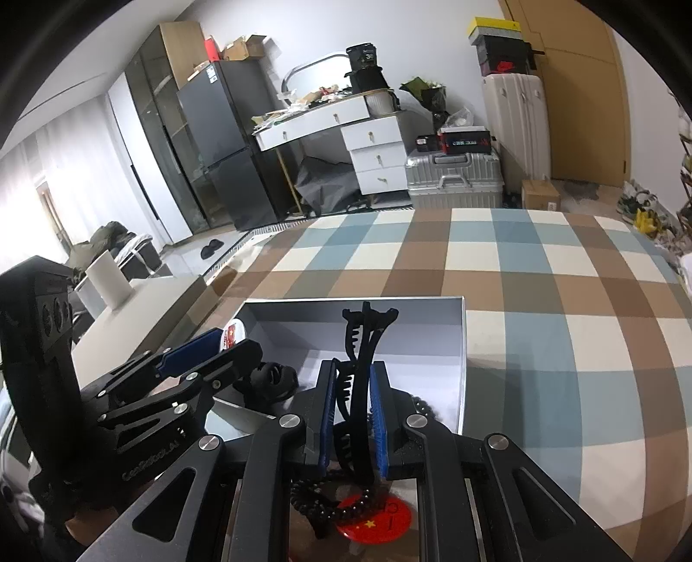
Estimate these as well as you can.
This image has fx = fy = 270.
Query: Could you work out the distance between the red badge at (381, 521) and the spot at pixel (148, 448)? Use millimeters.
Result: Around 117 millimeters.
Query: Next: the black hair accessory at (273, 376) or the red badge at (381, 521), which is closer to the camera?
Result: The red badge.
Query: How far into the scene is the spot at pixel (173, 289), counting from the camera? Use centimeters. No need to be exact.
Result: Around 36 centimeters.
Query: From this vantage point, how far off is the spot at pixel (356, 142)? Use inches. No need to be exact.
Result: Around 53 inches.
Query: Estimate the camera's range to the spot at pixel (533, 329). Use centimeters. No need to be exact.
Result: Around 19 centimeters.
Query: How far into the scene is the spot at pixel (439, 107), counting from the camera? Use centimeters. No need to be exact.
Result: Around 125 centimeters.
